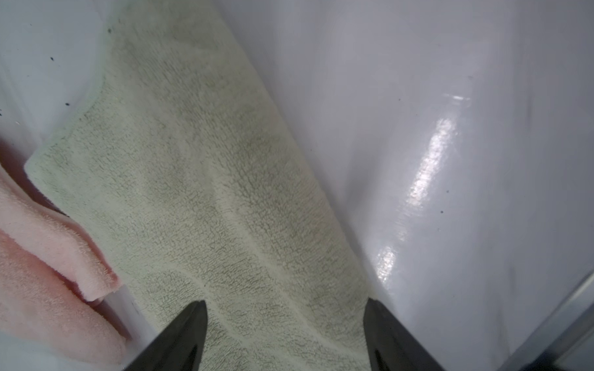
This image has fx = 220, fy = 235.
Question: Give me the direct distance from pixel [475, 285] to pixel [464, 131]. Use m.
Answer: 0.076 metres

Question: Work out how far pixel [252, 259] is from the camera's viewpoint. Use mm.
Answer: 131 millimetres

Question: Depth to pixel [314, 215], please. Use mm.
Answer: 118 millimetres

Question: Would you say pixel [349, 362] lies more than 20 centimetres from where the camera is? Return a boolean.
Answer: false

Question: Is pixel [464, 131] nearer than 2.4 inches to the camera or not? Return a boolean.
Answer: false

